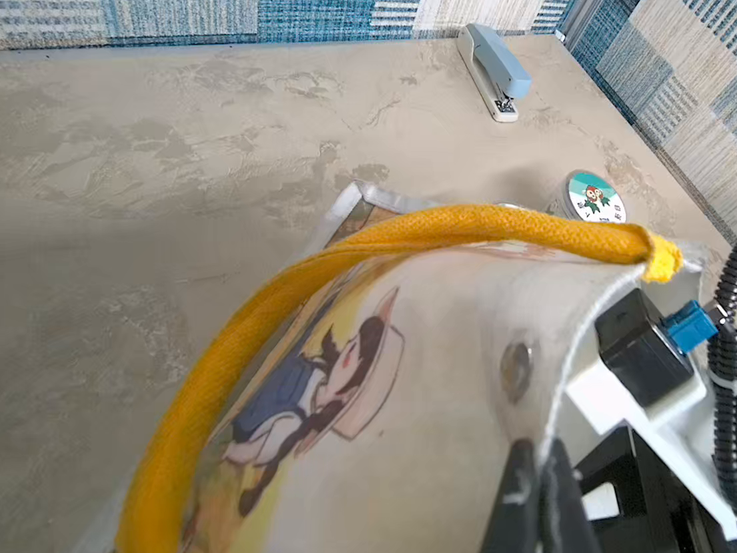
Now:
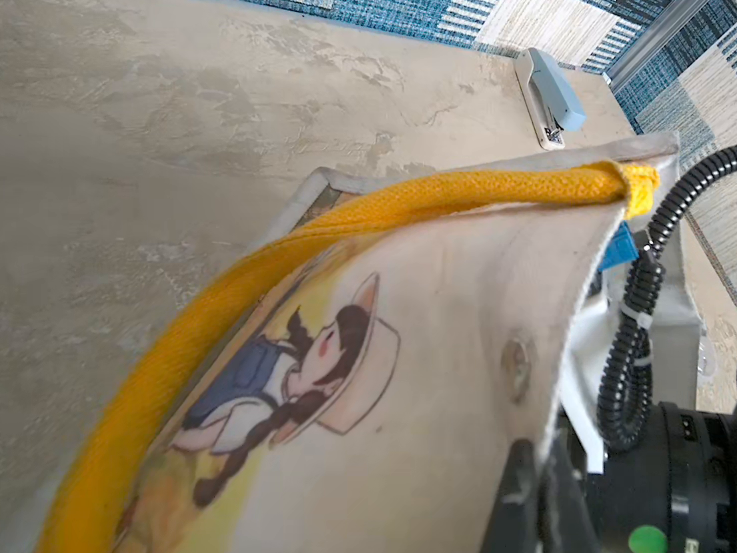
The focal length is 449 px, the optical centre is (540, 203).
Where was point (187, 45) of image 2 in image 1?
[116, 103]
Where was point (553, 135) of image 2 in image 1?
[504, 106]
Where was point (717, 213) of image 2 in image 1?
[690, 145]
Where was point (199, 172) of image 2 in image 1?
[147, 220]
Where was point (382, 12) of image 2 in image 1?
[310, 24]
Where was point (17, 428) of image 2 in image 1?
[15, 481]
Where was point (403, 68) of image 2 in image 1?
[339, 75]
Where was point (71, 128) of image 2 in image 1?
[16, 206]
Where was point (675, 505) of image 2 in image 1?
moved
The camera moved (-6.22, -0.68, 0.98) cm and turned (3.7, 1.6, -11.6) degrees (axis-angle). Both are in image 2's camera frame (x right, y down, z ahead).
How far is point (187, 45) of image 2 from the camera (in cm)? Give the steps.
Match in image 1: (116, 103)
Lens distortion: small, but non-square pixels can throw off triangulation
Estimated depth: about 37.2 cm
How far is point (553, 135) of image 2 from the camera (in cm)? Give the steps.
Match in image 1: (504, 106)
Lens distortion: small
Corrected for the turn = (504, 106) rotated by (-3.7, -1.6, 11.6) degrees = (509, 129)
Disparity in x = 509 - 553 = -44 px
Pixels from centre = 509 - 540 = -31 px
Depth = (focal length * move right - pixels from centre * move ahead) / disparity = (449 * (-6.22) - (-31) * 0.98) / (-44) = (-2792.78 - (-30.38)) / (-44) = -2762.4 / (-44) = 62.8 cm
